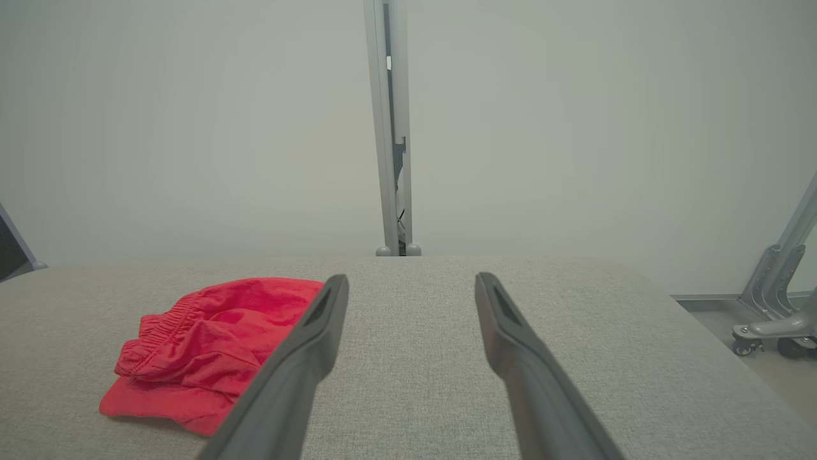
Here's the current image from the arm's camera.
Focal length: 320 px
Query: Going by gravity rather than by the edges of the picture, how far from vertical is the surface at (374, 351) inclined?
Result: ~90 deg
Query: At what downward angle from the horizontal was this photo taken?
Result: ~22 deg
